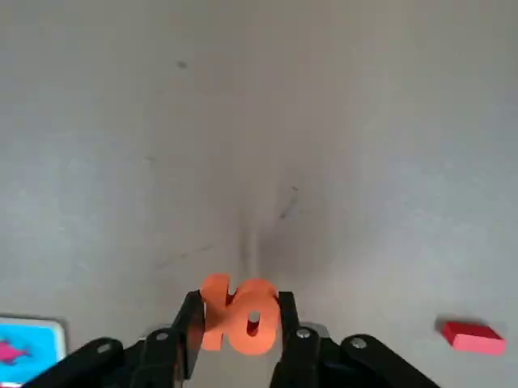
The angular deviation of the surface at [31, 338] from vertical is 88 degrees.
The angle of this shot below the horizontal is 77 degrees.
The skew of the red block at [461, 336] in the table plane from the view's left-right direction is 6 degrees.
